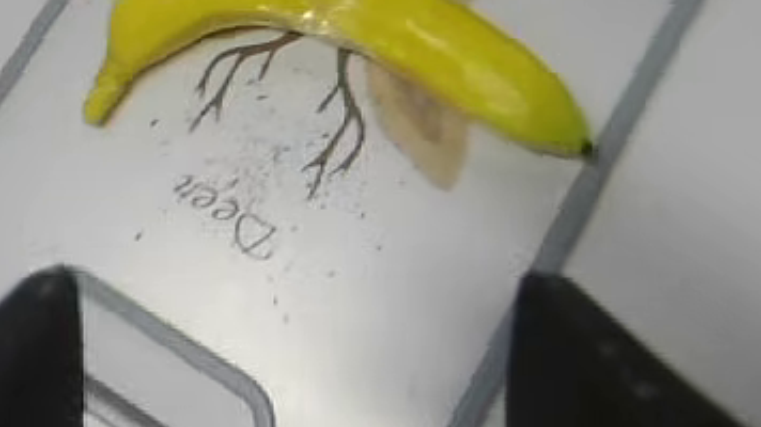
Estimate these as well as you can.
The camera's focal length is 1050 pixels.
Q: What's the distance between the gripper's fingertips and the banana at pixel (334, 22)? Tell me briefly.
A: Around 25.6 centimeters, I'd say.
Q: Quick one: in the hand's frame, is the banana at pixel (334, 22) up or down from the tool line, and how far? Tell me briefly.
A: Move 3.9 centimeters down.
